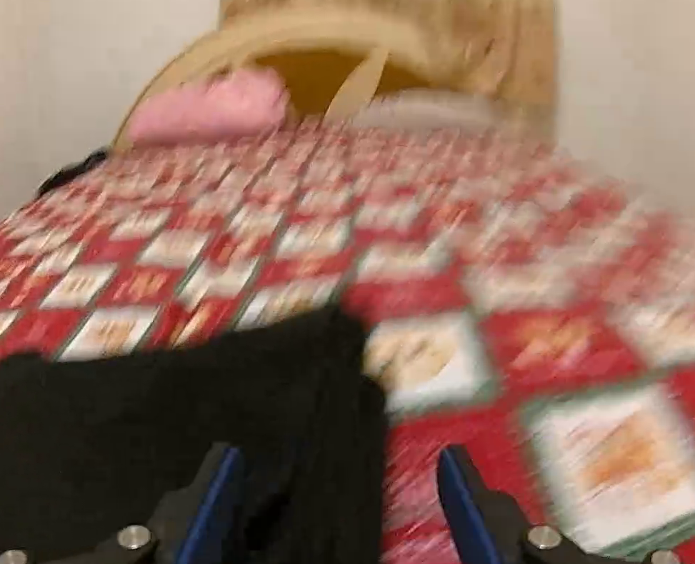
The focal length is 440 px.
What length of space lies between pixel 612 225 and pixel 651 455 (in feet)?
1.88

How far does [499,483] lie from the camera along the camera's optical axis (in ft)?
0.53

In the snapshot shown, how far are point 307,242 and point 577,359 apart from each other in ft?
1.14

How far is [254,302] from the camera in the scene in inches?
14.80

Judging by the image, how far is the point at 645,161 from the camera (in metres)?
1.74

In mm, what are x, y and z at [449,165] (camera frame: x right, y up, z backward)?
(230, 269, -957)

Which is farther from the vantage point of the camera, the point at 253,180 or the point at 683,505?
the point at 253,180

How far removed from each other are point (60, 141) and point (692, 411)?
2467 millimetres

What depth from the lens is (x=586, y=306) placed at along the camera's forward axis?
11.02 inches

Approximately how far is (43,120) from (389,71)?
173.4cm

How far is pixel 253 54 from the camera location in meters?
1.69

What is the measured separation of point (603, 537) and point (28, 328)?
0.50 meters

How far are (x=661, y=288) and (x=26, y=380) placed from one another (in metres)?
0.51

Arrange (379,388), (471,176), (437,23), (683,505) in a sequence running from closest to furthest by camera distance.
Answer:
(683,505), (379,388), (471,176), (437,23)

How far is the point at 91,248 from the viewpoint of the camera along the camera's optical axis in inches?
21.64

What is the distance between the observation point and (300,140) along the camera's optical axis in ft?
4.36

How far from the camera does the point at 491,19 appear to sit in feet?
5.19

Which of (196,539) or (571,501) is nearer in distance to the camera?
(196,539)

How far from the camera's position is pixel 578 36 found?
155.9cm

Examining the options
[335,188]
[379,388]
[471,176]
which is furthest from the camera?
[471,176]

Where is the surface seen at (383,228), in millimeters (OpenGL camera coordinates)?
(45, 68, -548)

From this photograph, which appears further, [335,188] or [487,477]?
[335,188]

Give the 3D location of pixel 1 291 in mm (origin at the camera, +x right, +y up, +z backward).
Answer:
(-466, 5, -460)
